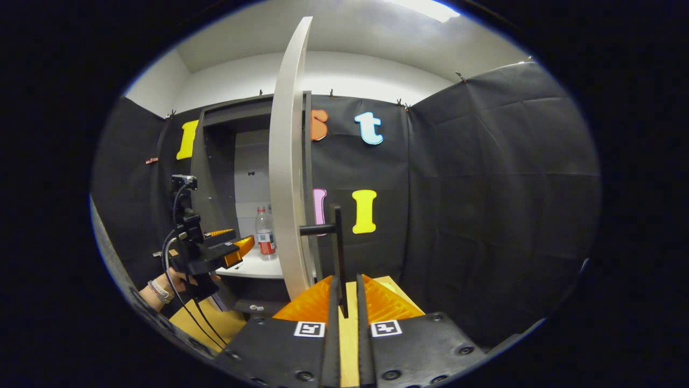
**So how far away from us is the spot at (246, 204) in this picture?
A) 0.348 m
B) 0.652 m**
B) 0.652 m

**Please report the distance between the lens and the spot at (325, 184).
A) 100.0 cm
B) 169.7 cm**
A) 100.0 cm

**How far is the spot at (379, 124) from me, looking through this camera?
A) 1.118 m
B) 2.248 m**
A) 1.118 m

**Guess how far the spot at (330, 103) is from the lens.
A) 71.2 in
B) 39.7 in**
B) 39.7 in

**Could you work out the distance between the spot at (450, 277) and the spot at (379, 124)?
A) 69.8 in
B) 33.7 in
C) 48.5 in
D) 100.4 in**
C) 48.5 in

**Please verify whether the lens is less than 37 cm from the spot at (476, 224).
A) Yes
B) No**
B) No

